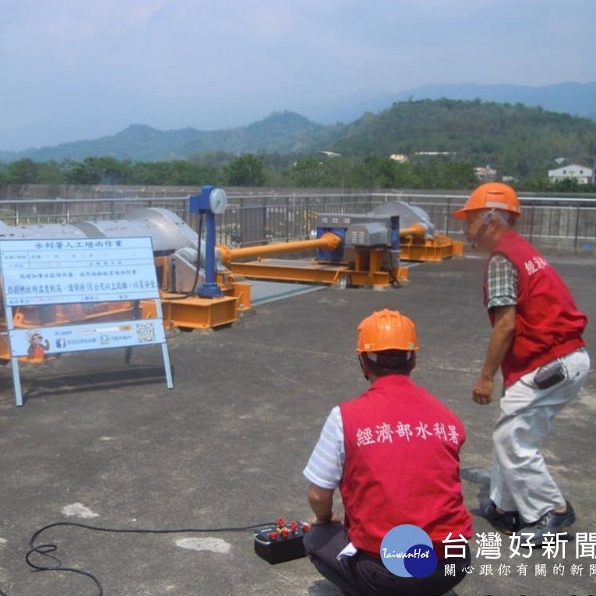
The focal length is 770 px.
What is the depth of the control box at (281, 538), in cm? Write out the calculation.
Opposite edges: (254, 532), (306, 532)
Actual span ~ 27.0 cm
Span in pixels = 306 - 254 = 52 px
Depth = focal length * actual span / span in pixels = 770 * 27.0 / 52 = 399.8 cm
